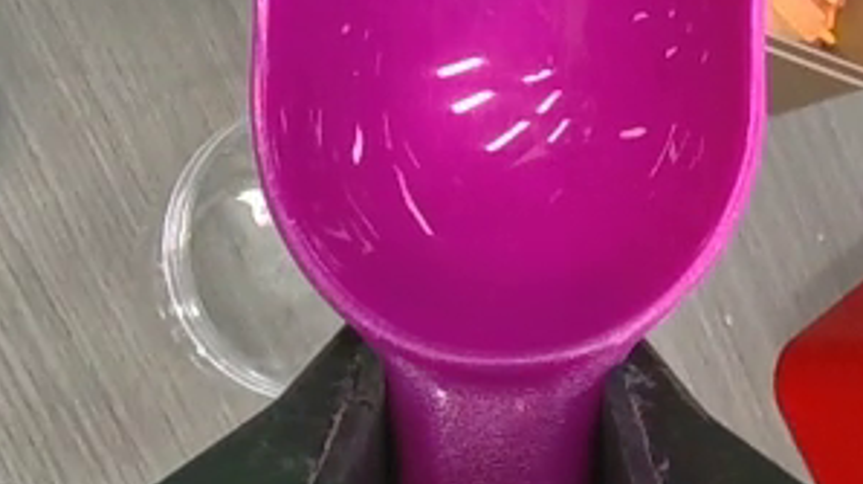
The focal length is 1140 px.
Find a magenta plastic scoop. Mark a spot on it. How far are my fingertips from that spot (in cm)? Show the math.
Where the fingertips would meet: at (501, 351), depth ≈ 14.9 cm
Magenta plastic scoop: at (508, 82), depth ≈ 14.1 cm
Ahead = object depth - fingertip depth = 14.1 - 14.9 = -0.8 cm
Right of the fingertips ≈ 0.1 cm
Down from the fingertips ≈ -3.4 cm
Straight-line distance = sqrt(ahead^2 + right^2 + down^2) = sqrt((-0.8)^2 + 0.1^2 + (-3.4)^2) = 3.5 cm
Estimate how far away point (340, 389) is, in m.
0.11
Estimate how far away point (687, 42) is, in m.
0.13
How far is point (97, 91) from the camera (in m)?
0.34
